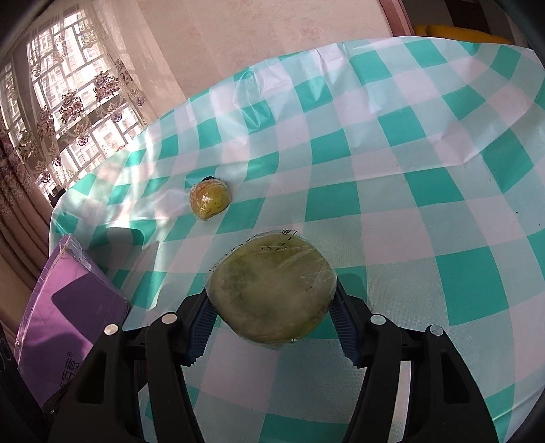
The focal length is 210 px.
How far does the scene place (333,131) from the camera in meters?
0.286

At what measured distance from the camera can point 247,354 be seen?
131 millimetres

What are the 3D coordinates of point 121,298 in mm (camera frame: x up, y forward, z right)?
(-92, 204, -196)

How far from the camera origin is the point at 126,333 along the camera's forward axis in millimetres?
64

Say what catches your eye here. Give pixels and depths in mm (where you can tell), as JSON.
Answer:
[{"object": "lace curtain", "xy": [51, 95]}, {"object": "plastic-wrapped green fruit", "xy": [270, 291], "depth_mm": 92}, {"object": "tablecloth", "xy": [408, 143], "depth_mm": 215}]

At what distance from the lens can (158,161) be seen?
41.3cm

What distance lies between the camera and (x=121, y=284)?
0.268m

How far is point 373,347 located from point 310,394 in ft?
0.223

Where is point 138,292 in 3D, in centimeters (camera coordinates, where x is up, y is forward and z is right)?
(-9.1, 23.2, -18.4)

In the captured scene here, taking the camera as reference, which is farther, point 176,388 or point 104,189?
point 104,189

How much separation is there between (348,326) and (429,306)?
0.250 feet

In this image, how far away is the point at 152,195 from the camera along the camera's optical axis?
346 mm

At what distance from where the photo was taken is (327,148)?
287 mm

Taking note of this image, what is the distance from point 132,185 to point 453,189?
1.822ft

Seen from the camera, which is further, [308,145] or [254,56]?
[254,56]

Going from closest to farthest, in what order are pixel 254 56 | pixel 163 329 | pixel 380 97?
pixel 163 329, pixel 380 97, pixel 254 56

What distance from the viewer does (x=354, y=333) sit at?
0.070m

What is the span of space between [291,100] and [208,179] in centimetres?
19.9
